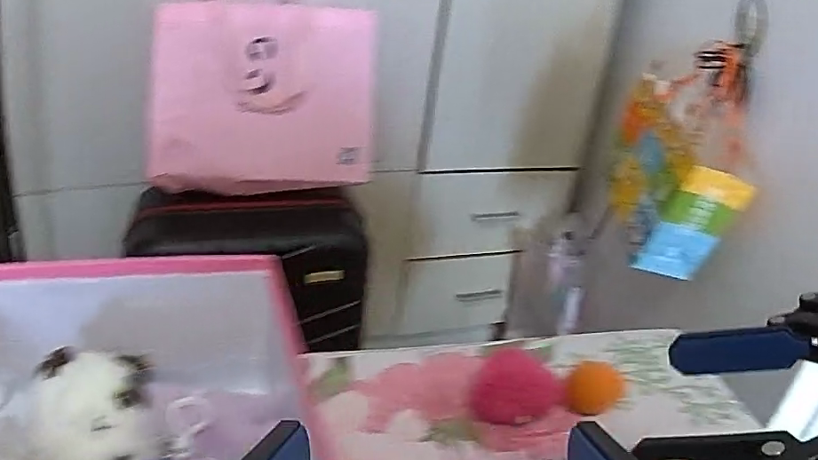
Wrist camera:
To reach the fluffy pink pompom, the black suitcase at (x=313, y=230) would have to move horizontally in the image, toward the right.
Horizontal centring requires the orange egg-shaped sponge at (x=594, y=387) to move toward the left.
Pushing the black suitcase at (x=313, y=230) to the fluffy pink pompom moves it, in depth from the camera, closer
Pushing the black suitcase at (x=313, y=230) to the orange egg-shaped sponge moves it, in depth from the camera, closer
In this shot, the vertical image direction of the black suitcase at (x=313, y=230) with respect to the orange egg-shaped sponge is up.
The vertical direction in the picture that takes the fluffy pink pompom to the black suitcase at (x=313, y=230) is up.
